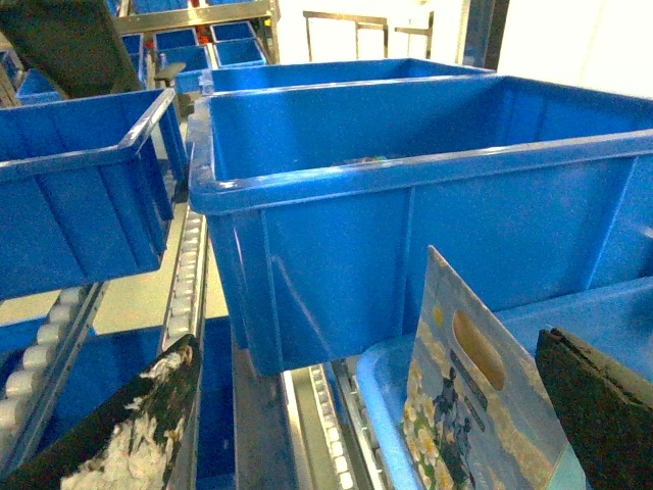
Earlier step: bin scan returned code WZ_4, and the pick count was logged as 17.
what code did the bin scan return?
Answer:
WZ_4
Which is at less depth: point (365, 155) or point (288, 192)?
Answer:
Point (288, 192).
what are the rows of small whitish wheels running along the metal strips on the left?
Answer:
roller tracks
Which of point (479, 181) and the standing bag at (470, 408) is at the front, depth-wise?
Answer:
The standing bag at (470, 408).
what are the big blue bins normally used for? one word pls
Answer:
storage
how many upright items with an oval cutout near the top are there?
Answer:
just one
